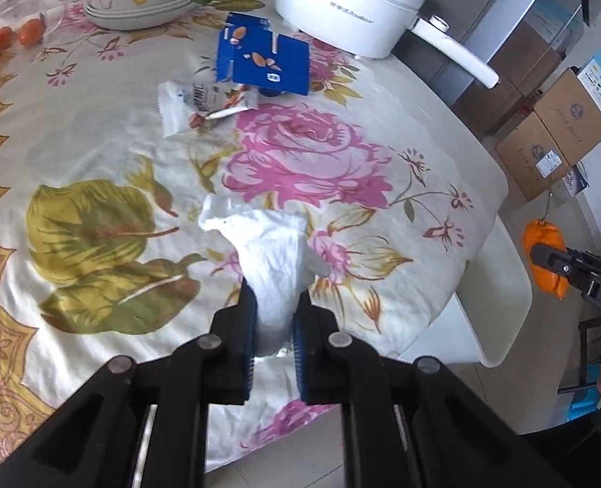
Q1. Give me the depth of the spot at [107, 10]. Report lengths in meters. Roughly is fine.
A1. 0.20m

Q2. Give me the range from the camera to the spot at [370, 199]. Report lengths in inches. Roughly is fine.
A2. 10in

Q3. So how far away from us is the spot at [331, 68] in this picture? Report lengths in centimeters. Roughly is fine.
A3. 34cm

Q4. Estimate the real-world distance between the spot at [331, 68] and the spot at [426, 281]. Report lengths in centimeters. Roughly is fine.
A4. 29cm

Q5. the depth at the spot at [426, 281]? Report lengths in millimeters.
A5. 241mm

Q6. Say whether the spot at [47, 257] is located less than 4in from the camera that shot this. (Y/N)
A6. N

